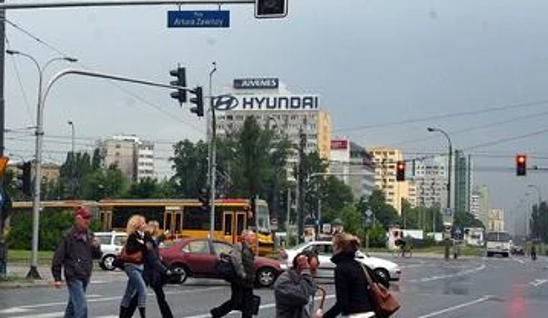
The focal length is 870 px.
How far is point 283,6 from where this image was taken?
17.1m

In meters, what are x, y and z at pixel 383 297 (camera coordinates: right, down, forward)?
(1.04, 1.33, 8.42)

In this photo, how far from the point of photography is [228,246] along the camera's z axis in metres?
27.1

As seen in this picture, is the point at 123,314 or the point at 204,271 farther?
the point at 204,271

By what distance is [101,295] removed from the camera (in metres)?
22.1

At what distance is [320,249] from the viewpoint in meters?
32.9

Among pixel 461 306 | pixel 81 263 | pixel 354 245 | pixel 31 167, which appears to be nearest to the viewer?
pixel 354 245

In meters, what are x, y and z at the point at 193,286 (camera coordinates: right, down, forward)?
(-2.58, 4.11, 27.84)

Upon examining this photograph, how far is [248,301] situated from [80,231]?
4.08 m

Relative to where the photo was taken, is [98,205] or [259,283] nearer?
[259,283]

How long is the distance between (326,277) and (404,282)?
116 inches

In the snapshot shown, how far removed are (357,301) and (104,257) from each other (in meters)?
30.6

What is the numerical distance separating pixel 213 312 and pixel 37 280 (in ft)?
41.4

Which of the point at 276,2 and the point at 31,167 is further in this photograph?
the point at 31,167

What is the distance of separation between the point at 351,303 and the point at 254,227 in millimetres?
36057

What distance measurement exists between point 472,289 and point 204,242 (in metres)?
9.31

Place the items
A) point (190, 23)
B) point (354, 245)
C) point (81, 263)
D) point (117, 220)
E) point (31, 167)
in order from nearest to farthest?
point (354, 245) < point (81, 263) < point (190, 23) < point (31, 167) < point (117, 220)

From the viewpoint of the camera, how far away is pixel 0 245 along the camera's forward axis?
2604 centimetres

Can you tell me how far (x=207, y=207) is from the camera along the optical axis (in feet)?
133

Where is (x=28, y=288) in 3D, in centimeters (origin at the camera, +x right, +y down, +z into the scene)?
(-700, 369, 2430)

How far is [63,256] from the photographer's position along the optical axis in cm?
1204

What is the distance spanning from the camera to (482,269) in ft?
160

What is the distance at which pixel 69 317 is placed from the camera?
12225 millimetres
